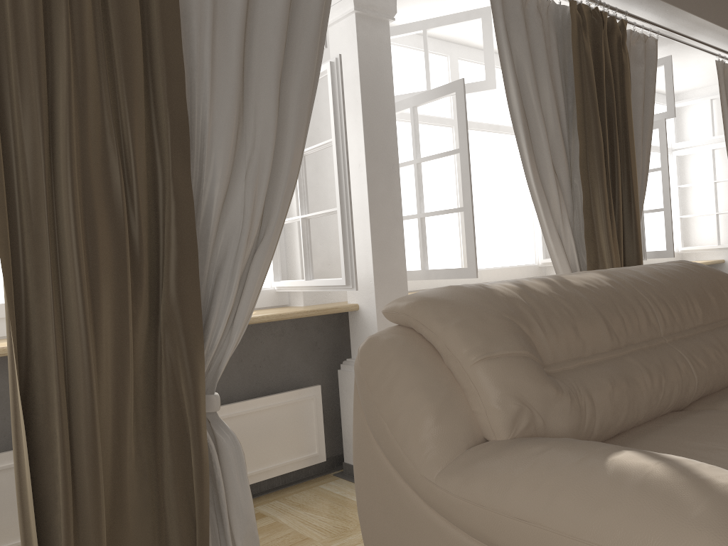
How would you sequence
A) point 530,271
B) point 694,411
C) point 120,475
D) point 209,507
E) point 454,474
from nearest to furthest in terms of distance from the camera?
point 454,474 → point 120,475 → point 209,507 → point 694,411 → point 530,271

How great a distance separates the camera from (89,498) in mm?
1560

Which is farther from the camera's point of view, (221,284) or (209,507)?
(221,284)

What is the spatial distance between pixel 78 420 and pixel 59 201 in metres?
0.55

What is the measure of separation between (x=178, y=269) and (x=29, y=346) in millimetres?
419

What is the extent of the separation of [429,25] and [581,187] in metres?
1.15

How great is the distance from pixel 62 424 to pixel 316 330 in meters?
1.56

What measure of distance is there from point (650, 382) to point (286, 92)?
1.47 metres

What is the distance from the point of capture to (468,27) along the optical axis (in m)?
3.64

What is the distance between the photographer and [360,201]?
2.81 metres

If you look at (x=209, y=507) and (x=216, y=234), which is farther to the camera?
(x=216, y=234)

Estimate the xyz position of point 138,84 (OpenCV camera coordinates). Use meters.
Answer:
(-0.61, -0.51, 1.72)

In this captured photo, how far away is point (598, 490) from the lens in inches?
45.9

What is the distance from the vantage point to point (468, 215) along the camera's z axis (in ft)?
9.49

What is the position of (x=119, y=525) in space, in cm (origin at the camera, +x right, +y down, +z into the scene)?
(-65, 67, 167)

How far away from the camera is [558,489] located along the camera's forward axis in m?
1.21

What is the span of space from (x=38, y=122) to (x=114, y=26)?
34cm

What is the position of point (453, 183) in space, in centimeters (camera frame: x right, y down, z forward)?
(55, -55, 386)

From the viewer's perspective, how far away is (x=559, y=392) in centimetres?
156

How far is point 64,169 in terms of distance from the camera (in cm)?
157

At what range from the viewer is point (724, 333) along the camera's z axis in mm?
2277

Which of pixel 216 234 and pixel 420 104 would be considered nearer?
pixel 216 234

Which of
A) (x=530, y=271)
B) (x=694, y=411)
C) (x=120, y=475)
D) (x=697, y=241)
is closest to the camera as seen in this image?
(x=120, y=475)
